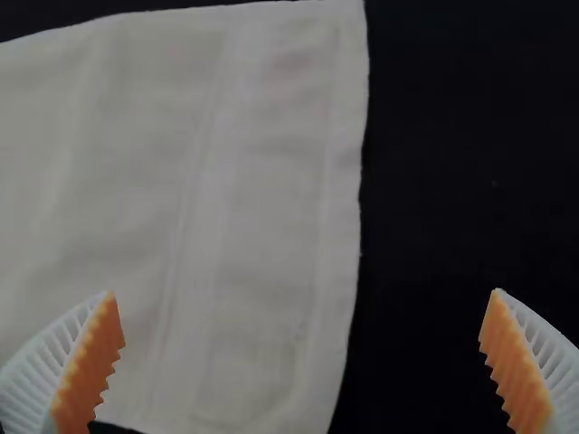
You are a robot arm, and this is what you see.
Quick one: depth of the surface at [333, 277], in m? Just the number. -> 0.222
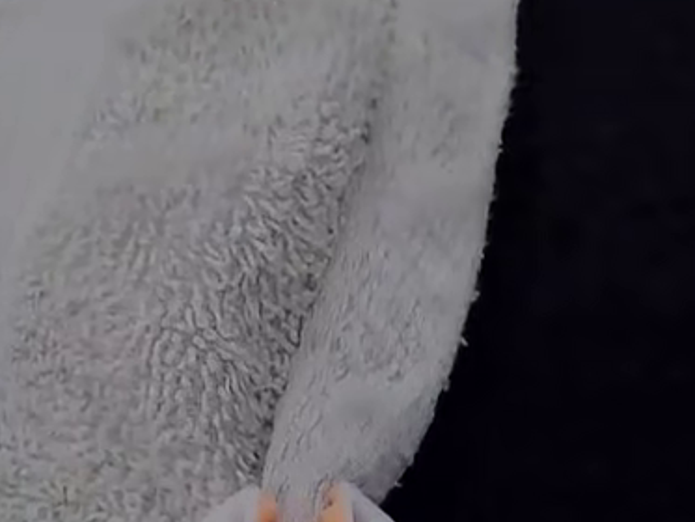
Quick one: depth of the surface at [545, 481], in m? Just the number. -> 0.128
